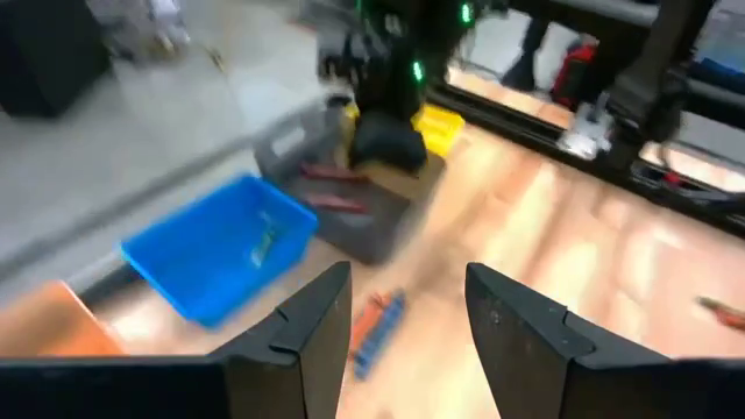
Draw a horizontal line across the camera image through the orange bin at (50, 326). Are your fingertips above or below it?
Above

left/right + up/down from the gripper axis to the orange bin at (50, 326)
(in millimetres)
283mm left and 141mm down

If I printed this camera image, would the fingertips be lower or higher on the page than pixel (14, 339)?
Higher

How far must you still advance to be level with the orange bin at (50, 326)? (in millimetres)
Roughly 164mm

